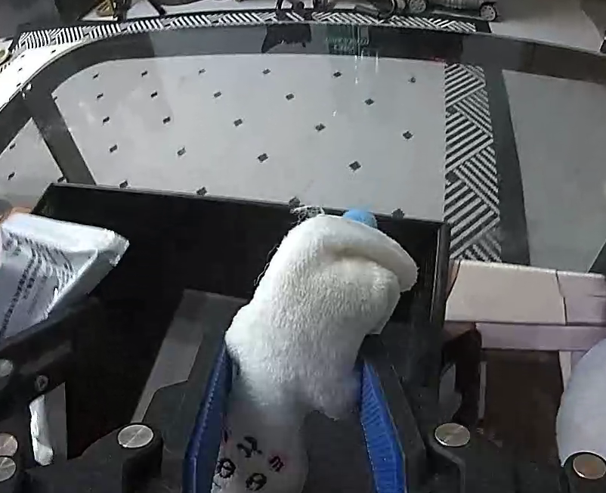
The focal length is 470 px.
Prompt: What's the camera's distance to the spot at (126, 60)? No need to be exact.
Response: It's roughly 46cm from the lens.

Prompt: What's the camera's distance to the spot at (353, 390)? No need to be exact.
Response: It's roughly 11cm from the lens.

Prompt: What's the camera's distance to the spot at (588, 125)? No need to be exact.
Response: It's roughly 32cm from the lens.

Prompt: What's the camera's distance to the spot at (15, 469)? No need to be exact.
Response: It's roughly 6cm from the lens.

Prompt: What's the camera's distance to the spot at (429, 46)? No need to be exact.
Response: It's roughly 41cm from the lens.

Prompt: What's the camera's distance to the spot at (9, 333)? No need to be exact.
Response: It's roughly 13cm from the lens.

